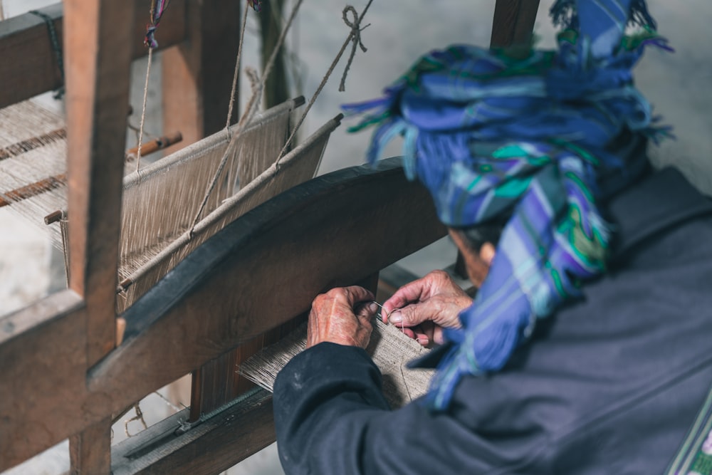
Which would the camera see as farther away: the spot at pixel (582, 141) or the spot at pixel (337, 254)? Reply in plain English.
I think the spot at pixel (337, 254).
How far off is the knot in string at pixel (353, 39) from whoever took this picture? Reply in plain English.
Maybe 1.85 m.
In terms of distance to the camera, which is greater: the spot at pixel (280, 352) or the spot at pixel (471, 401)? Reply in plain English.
The spot at pixel (280, 352) is farther.
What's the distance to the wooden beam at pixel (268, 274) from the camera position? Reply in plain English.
Around 1.70 m.
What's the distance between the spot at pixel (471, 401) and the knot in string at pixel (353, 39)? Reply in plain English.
They're about 0.63 m apart.
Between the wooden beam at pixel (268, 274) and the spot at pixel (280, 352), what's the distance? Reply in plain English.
0.16 m
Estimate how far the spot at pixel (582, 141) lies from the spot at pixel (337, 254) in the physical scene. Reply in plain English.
I'd say 0.52 m.
